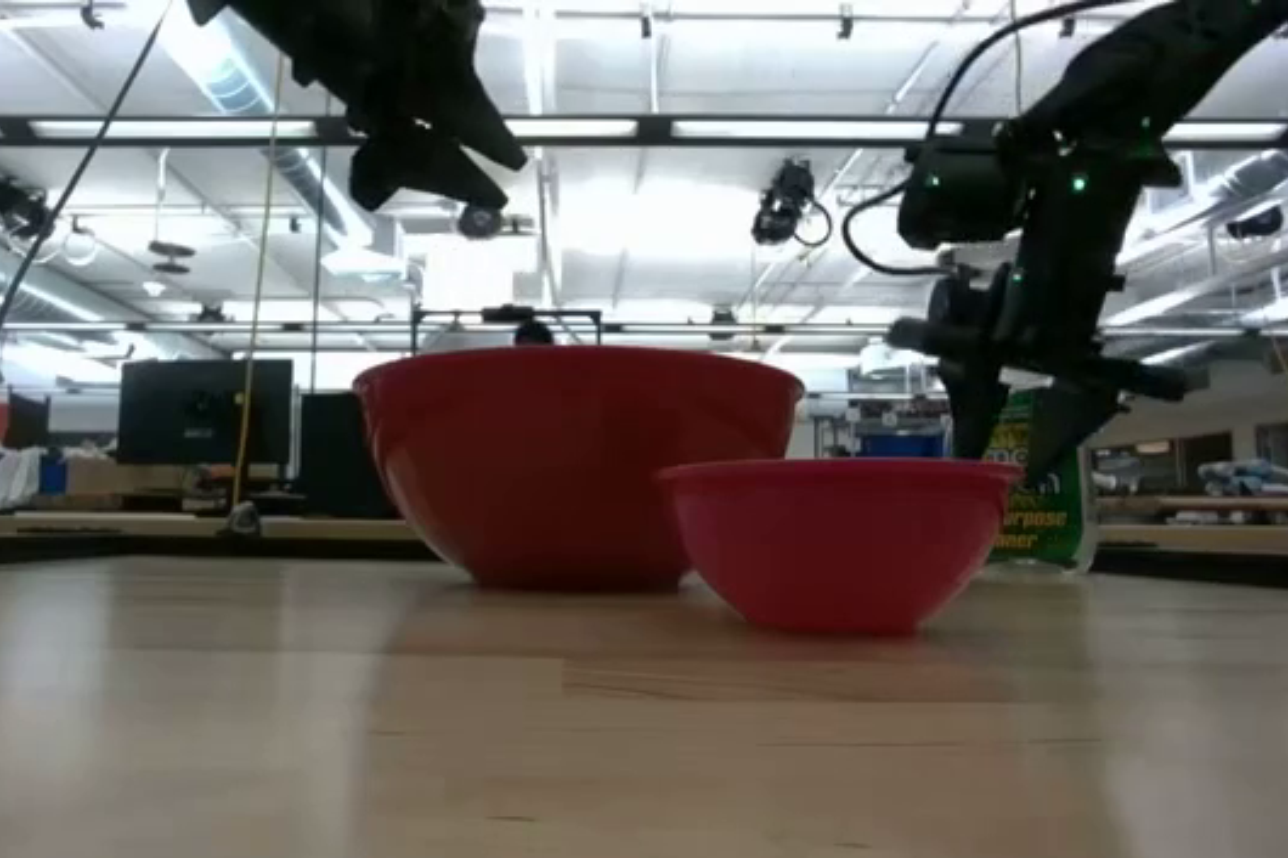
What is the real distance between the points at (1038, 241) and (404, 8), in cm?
39.7
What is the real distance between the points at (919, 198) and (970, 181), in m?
0.032
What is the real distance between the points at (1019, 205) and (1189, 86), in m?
0.103
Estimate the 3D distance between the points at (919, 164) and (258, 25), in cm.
43.1
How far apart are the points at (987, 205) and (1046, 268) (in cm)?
5.6
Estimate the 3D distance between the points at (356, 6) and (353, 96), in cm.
4.8
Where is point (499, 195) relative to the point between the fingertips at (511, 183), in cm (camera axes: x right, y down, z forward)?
-0.9, 0.2, 1.9
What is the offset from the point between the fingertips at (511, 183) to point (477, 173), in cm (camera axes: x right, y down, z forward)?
-2.3, -1.3, 2.0
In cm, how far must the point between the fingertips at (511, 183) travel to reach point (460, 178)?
3.8
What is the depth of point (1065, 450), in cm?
51.6
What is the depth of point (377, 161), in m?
0.513
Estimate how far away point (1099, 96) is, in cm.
46.6
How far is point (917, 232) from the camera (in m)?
0.554
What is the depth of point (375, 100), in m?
0.490
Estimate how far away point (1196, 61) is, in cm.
44.7
